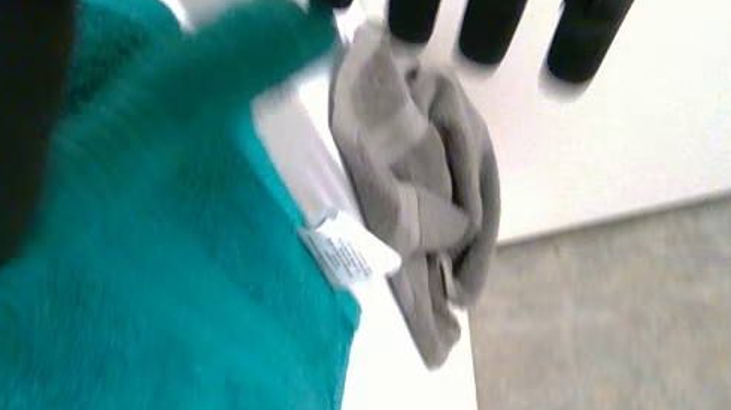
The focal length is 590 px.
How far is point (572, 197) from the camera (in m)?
0.80
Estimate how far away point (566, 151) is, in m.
0.75
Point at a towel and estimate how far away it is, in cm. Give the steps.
Location: (412, 137)
Edge pixels: (368, 24), (474, 301)
Apparent span = sqrt((474 - 368)^2 + (301 - 24)^2) = 297 px
True span: about 26.7 cm
Distance from the camera = focal length * true span / apparent span = 590 * 26.7 / 297 = 53.0 cm
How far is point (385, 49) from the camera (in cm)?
47.4
